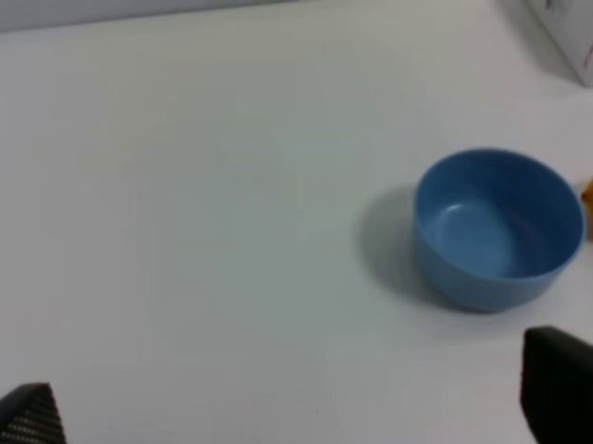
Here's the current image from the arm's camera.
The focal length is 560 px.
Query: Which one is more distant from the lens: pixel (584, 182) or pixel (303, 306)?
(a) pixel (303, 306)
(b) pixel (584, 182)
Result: b
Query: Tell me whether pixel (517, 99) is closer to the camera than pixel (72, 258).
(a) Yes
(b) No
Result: b
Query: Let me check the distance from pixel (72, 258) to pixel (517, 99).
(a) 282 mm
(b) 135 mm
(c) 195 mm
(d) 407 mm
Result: d
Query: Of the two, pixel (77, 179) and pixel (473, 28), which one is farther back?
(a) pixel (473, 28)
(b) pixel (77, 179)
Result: a
